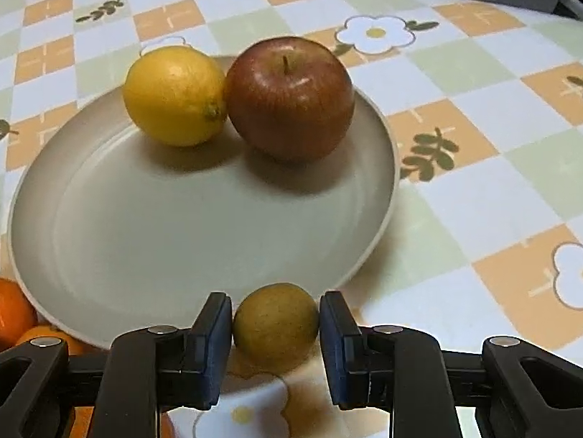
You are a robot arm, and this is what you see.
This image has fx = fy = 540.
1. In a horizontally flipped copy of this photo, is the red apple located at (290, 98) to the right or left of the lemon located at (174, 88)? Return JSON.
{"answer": "left"}
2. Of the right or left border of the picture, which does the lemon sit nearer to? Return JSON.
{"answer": "left"}
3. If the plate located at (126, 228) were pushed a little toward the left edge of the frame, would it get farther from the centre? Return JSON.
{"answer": "yes"}
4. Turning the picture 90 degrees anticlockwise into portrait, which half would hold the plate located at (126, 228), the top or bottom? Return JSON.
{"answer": "bottom"}
